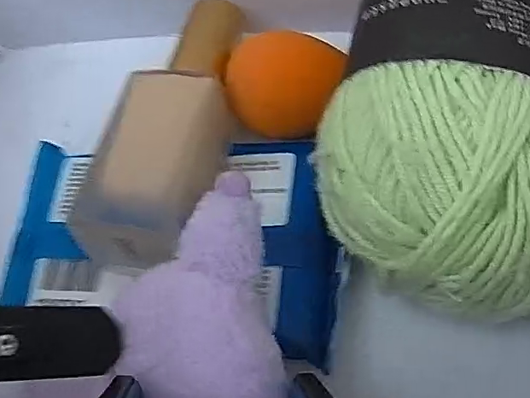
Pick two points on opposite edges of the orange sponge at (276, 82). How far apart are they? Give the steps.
Real size ~ 3.9 cm
Opposite edges: (252, 132), (301, 34)
Size in the image = sqrt((301 - 252)**2 + (132 - 34)**2) = 110 px
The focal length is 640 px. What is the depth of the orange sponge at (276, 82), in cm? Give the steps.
Depth = focal length * real size / size in the image = 640 * 3.9 / 110 = 22.7 cm
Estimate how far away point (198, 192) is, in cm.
20.2
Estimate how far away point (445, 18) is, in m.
0.153
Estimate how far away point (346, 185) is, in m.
0.166
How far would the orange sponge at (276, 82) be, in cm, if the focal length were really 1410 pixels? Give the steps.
Depth = focal length * real size / size in the image = 1410 * 3.9 / 110 = 50.0 cm
